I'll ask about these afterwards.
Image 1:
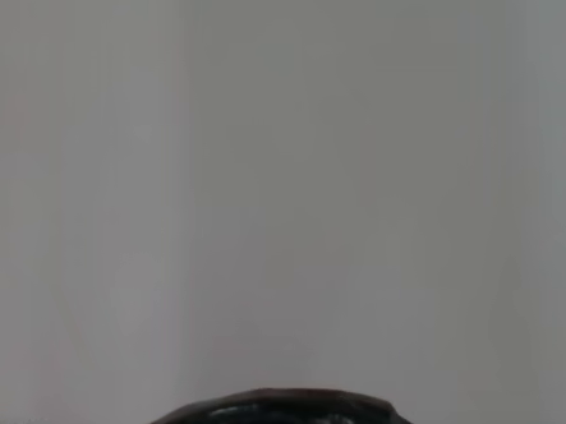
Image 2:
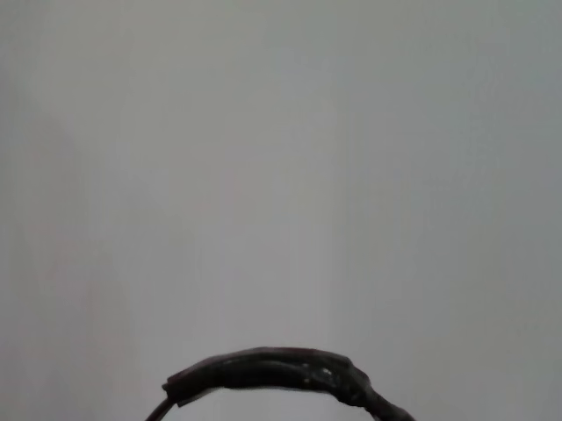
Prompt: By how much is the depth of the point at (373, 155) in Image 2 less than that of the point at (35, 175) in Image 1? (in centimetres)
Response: 15 centimeters

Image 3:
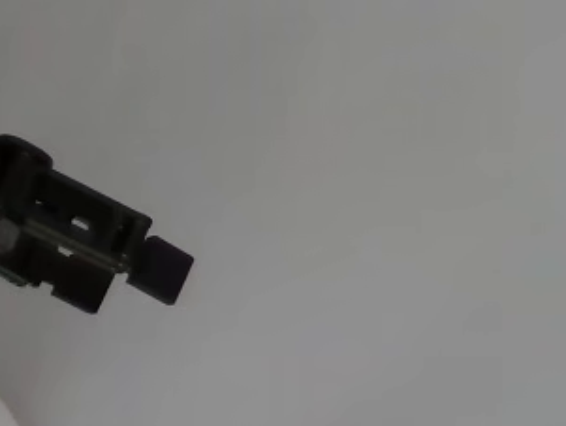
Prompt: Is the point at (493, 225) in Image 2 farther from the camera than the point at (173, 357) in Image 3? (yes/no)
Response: no

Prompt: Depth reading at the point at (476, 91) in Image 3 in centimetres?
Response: 63 centimeters

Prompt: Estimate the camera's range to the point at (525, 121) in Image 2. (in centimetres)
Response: 40 centimeters

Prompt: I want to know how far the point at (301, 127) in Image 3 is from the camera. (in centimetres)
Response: 72 centimeters

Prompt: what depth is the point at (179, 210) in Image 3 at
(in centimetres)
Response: 76 centimeters

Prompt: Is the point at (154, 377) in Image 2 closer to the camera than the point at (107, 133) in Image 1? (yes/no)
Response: no

